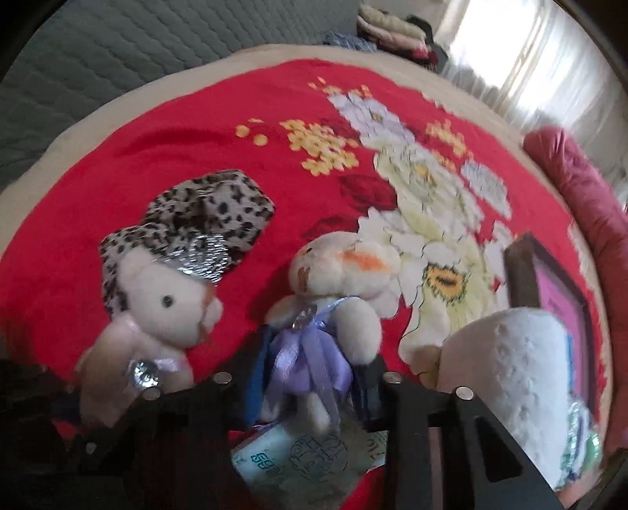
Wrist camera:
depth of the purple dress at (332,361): 8.3 cm.
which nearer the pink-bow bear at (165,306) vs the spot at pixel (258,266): The pink-bow bear at (165,306).
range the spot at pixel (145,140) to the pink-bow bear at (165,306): 20.5 cm.
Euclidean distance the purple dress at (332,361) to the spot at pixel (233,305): 6.6 cm.
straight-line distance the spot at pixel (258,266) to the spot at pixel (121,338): 8.5 cm.
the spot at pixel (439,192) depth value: 22.5 cm.
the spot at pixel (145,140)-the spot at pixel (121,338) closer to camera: The spot at pixel (121,338).
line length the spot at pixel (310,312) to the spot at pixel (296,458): 6.5 cm.
